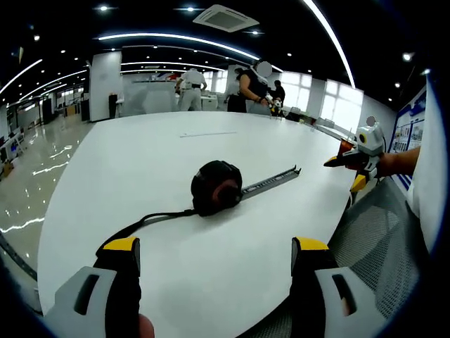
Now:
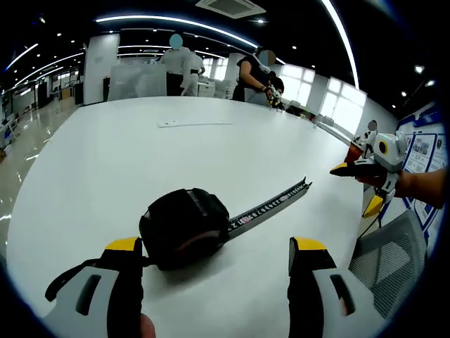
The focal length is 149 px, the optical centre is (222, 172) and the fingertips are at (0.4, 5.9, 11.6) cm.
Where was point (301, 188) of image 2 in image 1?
[293, 172]
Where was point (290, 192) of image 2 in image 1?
[283, 174]
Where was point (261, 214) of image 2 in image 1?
[263, 186]
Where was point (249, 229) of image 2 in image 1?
[255, 195]
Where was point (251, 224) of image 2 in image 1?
[256, 191]
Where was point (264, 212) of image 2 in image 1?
[265, 185]
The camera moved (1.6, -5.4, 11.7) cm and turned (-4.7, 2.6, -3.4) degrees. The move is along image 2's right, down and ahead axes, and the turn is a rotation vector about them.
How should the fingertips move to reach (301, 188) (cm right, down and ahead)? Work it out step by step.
In image 1: (293, 172)
Lens distortion: small
With the camera's turn undone = (293, 172) rotated by (4.7, -2.6, 3.4) degrees = (285, 164)
Shift in y = 164 − 188 = -24 px
Pixels from centre = 164 − 172 = -8 px
Depth = (focal length × move down − pixels from centre × move ahead) ÷ shift = (149 × (-5.4) − (-8) × 11.7) ÷ (-24) = (-804.6 − (-93.6)) ÷ (-24) = -711 ÷ (-24) = 29.6 cm
Right of the camera ≈ 17.7 cm
Down from the camera ≈ 3.6 cm
From the fingertips = (right, down, depth) − fingertips = (17.7, 3.6, 29.6) − (0.4, 5.9, 11.6) = (17.3, -2.3, 18.0) cm
Between the fingers? no
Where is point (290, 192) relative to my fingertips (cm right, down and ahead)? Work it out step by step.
In image 1: (283, 174)
Lens distortion: small
With the camera's turn undone = (283, 174) rotated by (4.7, -2.6, 3.4) degrees = (275, 165)
Shift in y = 165 − 192 = -27 px
Pixels from centre = 165 − 172 = -7 px
Depth = (focal length × move down − pixels from centre × move ahead) ÷ shift = (149 × (-5.4) − (-7) × 11.7) ÷ (-27) = (-804.6 − (-81.9)) ÷ (-27) = -722.7 ÷ (-27) = 26.8 cm
Right of the camera ≈ 13.2 cm
Down from the camera ≈ 4.0 cm
From the fingertips = (right, down, depth) − fingertips = (13.2, 4.0, 26.8) − (0.4, 5.9, 11.6) = (12.8, -1.9, 15.2) cm
Between the fingers? no
